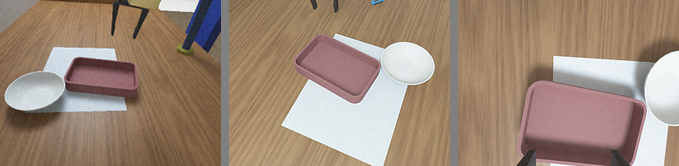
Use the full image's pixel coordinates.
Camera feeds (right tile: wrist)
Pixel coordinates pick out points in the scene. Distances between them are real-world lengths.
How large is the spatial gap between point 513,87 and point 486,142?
0.14 metres

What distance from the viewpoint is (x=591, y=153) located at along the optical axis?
320mm

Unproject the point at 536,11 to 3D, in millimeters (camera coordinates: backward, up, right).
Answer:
(-289, 156, -69)

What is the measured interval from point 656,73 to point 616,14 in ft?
0.58

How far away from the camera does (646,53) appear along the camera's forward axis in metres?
0.32

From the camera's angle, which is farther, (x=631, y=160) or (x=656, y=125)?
(x=656, y=125)

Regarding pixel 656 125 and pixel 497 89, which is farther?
pixel 656 125

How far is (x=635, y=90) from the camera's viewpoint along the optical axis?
0.32 meters

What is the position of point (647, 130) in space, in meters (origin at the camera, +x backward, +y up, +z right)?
(-0.334, -0.129, 0.214)

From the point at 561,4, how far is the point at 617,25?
13.9 cm

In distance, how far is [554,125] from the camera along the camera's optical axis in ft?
1.00

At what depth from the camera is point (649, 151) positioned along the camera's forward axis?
0.34m

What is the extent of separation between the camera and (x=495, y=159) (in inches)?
11.92

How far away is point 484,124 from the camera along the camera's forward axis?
0.969 feet

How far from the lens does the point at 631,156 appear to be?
29.4cm

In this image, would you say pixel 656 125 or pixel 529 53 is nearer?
pixel 529 53

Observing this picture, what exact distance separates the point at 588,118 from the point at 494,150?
23.0 centimetres
